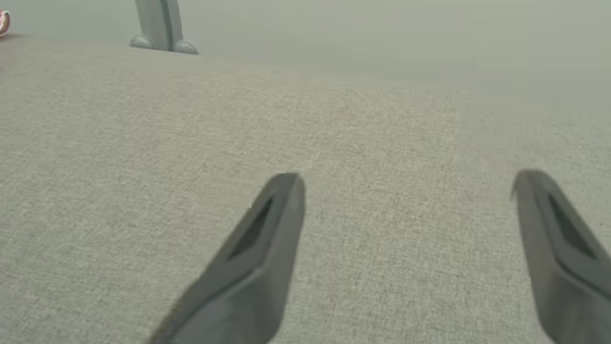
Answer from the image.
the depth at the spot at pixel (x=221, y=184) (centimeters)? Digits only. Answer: 32.1
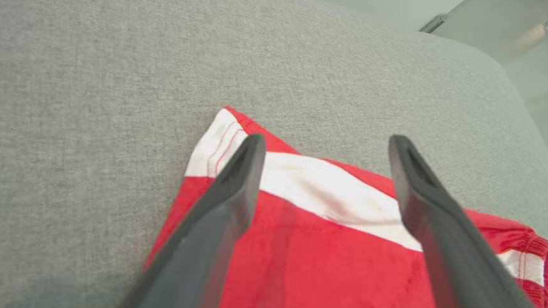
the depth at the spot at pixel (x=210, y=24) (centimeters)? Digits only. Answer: 21.1
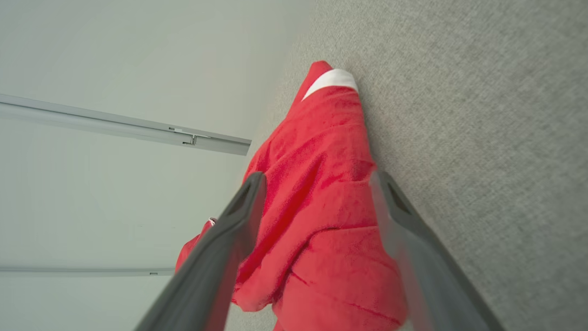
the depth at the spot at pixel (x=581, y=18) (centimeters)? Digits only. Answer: 7.5
